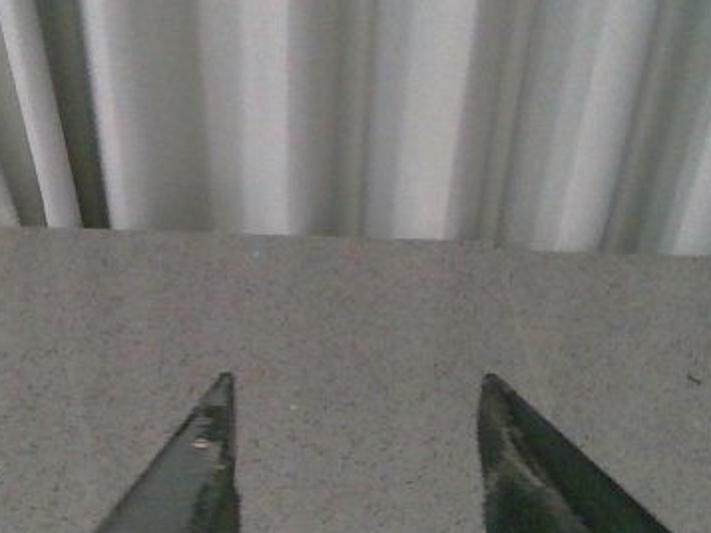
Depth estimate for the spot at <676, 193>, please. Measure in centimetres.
68.1 centimetres, roughly.
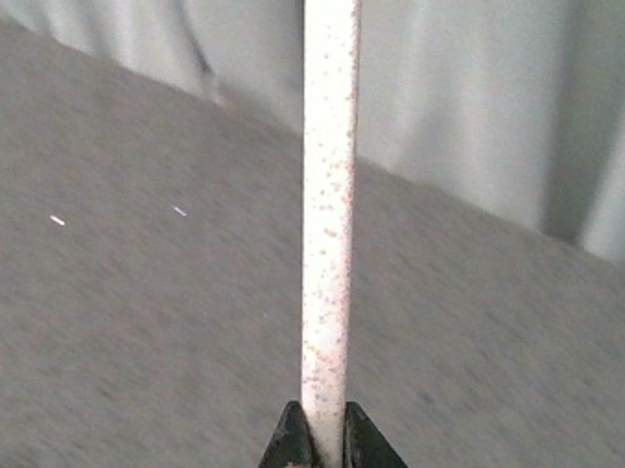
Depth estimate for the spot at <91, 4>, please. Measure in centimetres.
54.2 centimetres, roughly.
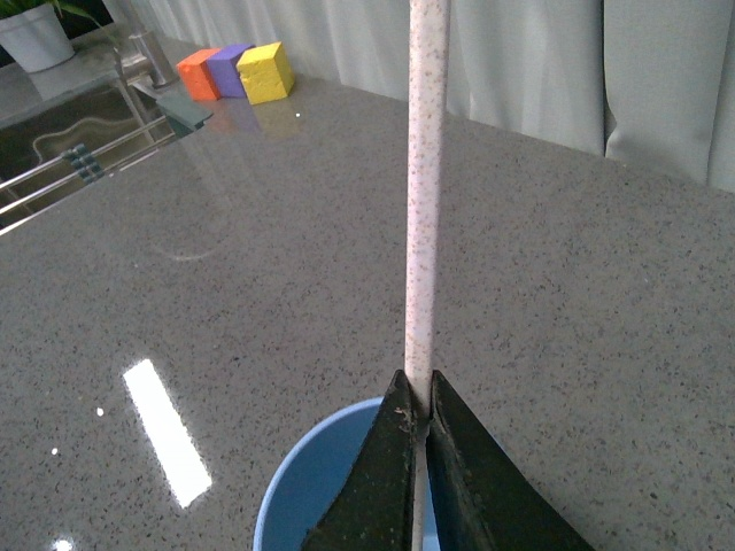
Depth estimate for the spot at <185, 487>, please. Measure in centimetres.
27.3 centimetres, roughly.
